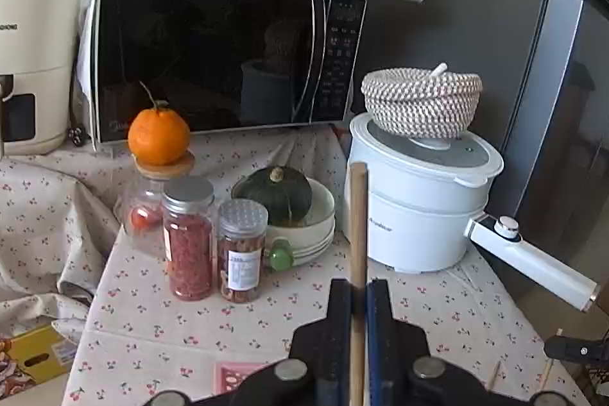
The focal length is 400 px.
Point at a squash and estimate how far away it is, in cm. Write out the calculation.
Location: (280, 190)
Opposite edges: (252, 173), (306, 214)
Span in the image = sqrt((306 - 252)^2 + (214 - 173)^2) = 68 px
Actual span ≈ 9.4 cm
Distance from the camera = focal length * actual span / span in the image = 400 * 9.4 / 68 = 55.3 cm
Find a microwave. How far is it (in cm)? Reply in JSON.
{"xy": [233, 47], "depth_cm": 55.0}
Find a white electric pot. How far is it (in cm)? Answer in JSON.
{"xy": [426, 186], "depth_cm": 49.6}
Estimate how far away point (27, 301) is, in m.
0.471
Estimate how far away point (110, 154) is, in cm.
53.3
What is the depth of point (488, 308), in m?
0.537
